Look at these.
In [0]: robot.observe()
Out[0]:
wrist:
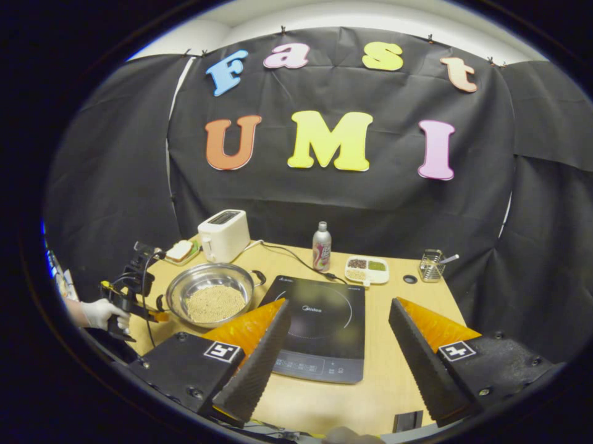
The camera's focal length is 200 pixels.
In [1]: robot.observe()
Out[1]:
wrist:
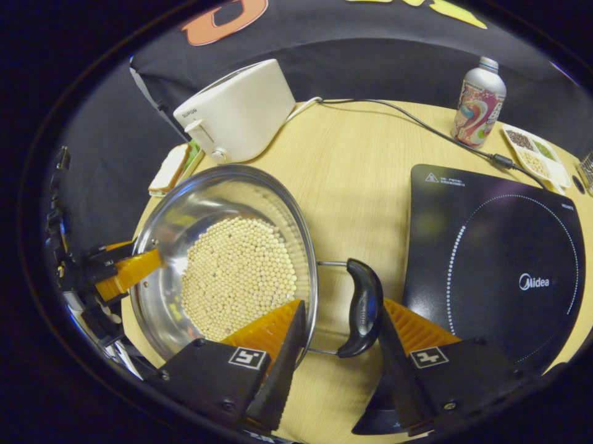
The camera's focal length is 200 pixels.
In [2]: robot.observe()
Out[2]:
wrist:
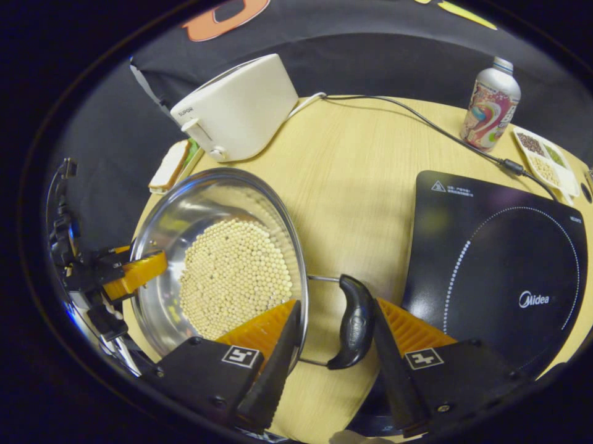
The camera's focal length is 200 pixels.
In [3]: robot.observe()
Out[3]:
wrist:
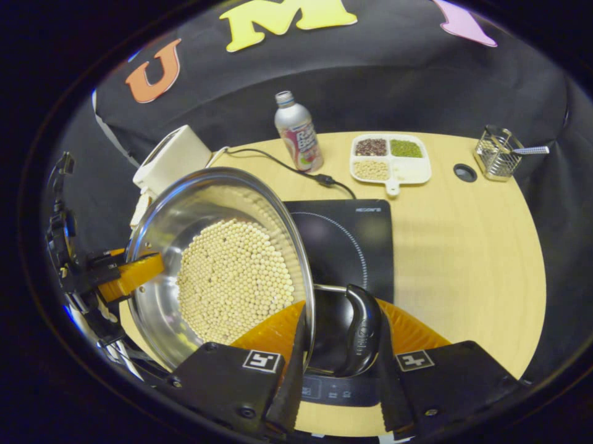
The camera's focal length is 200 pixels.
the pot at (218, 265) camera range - 21.8 centimetres
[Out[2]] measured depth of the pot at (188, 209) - 23.1 centimetres
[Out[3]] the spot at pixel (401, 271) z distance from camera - 24.1 centimetres
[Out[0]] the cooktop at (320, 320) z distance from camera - 40.8 centimetres
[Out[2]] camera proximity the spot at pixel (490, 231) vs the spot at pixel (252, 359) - The spot at pixel (252, 359)
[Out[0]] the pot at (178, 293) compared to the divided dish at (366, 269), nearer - The pot
